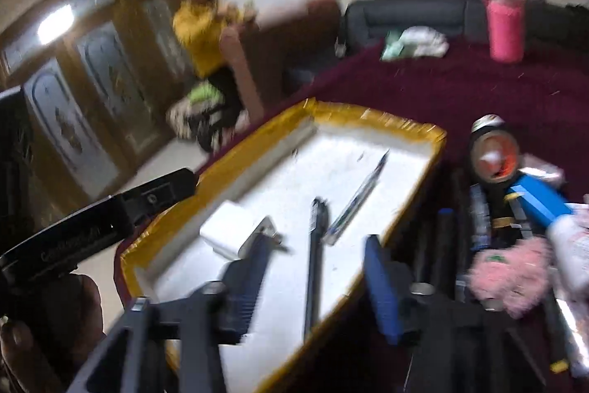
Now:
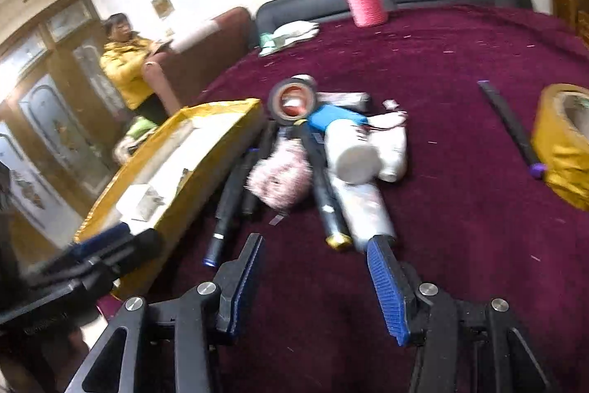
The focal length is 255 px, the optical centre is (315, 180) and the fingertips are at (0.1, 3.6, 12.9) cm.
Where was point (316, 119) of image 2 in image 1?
[533, 200]
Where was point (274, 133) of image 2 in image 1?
[464, 190]
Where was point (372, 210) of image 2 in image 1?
out of view
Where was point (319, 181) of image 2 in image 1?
[548, 290]
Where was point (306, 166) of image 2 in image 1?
[548, 276]
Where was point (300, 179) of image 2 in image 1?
[540, 293]
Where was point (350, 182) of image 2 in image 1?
[575, 299]
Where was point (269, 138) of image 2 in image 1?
[462, 198]
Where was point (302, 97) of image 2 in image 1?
[503, 154]
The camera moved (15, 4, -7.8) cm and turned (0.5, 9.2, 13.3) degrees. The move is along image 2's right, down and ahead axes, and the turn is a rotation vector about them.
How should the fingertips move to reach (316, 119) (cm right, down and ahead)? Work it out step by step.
In image 1: (533, 200)
Lens distortion: too large to triangulate
Depth ≈ 27.4 cm
Right of the camera ≈ 0.2 cm
Down from the camera ≈ -6.7 cm
Offset = (right, down, depth) - fingertips = (0.2, -6.7, 27.4) - (0.1, 3.6, 12.9) = (0.1, -10.3, 14.5) cm
Is that point where the fingertips would close? no
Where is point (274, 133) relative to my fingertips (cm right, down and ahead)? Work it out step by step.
In image 1: (464, 190)
Lens distortion: too large to triangulate
Depth ≈ 29.6 cm
Right of the camera = (x - centre x) * depth / focal length = (274 - 315) * 29.6 / 255 = -4.8 cm
Down from the camera = (y - centre y) * depth / focal length = (133 - 180) * 29.6 / 255 = -5.5 cm
Offset = (right, down, depth) - fingertips = (-4.8, -5.5, 29.6) - (0.1, 3.6, 12.9) = (-4.9, -9.1, 16.7) cm
Is that point where the fingertips would close? no
